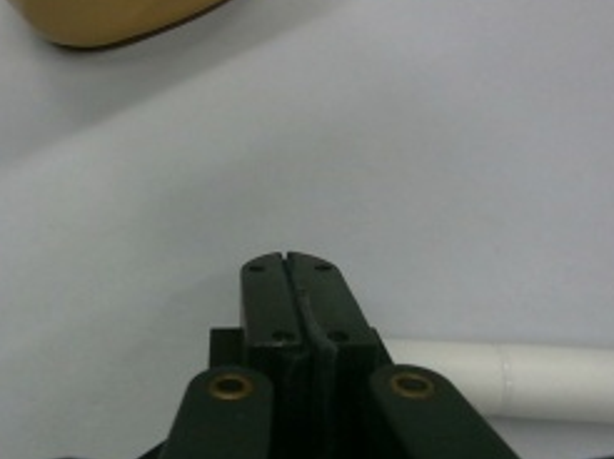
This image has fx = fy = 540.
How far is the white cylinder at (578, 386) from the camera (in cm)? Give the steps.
Actual size ≈ 1.3 cm
Endpoints: (577, 420), (581, 350)
Size in pixels = √((581 - 577)² + (420 - 350)²) = 70 px
Distance from the camera = focal length × actual size / size in pixels = 540 × 1.3 / 70 = 10.0 cm
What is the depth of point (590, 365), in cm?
9.6
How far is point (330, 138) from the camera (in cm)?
13.7
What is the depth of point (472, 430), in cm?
6.1
